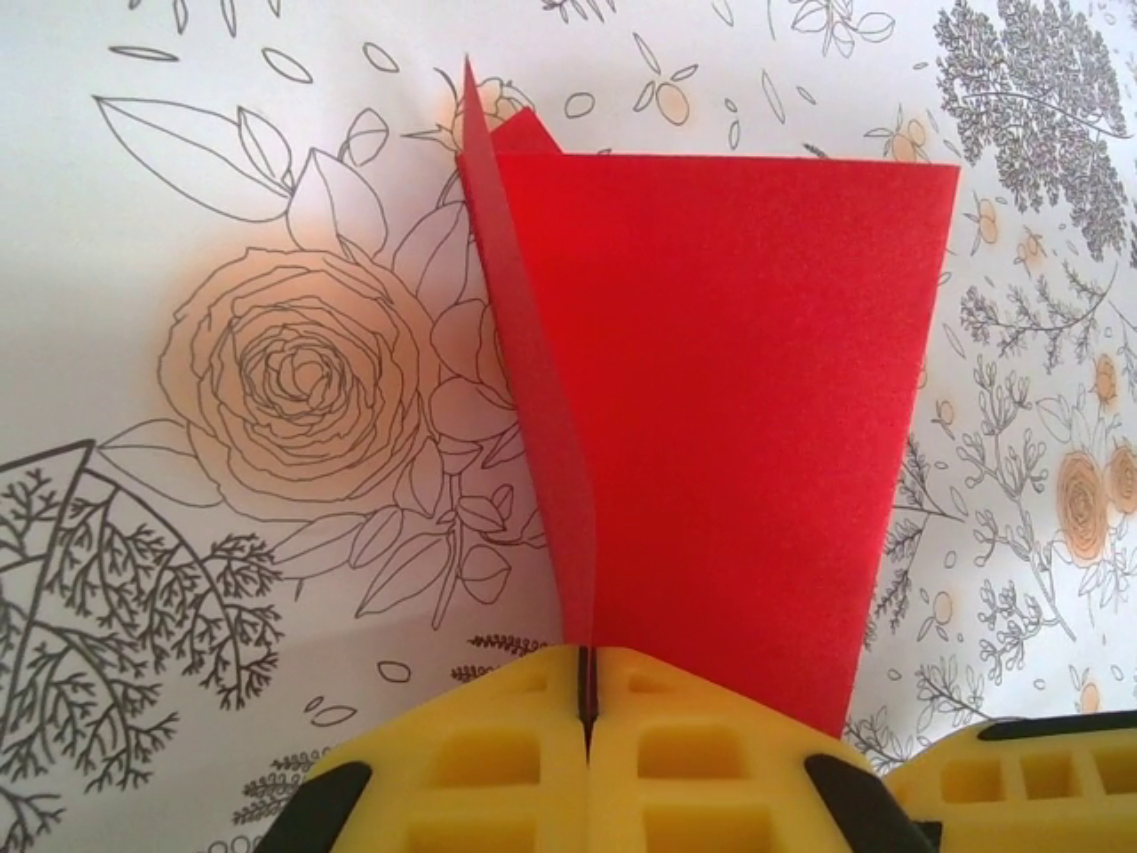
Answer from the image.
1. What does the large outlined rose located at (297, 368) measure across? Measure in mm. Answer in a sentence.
A gripper closing on the large outlined rose located at (297, 368) needs an opening of about 39 millimeters.
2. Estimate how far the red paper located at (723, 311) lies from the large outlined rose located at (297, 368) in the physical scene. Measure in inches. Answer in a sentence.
A straight line from the large outlined rose located at (297, 368) to the red paper located at (723, 311) would be 2.5 inches long.
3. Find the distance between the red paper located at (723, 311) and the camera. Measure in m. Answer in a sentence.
The red paper located at (723, 311) lies at roughly 0.104 meters from the camera.
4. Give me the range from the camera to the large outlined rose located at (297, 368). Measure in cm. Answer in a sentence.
The distance between the lens and the large outlined rose located at (297, 368) is 10.2 centimeters.
